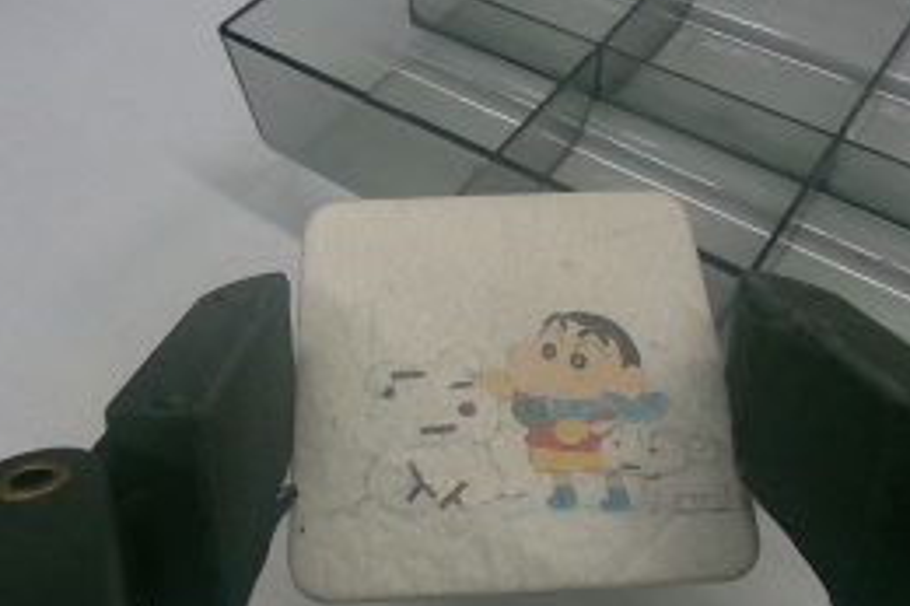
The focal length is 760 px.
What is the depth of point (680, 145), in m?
0.19
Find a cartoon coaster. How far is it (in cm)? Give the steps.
Position in the image: (512, 432)
Edges: (298, 402), (721, 384)
Apparent span = sqrt((721 - 298)**2 + (402 - 384)**2) = 423 px
True span ~ 5.0 cm
Distance = focal length * true span / apparent span = 760 * 5.0 / 423 = 9.0 cm
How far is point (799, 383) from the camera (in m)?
0.08
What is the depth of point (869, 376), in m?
0.07
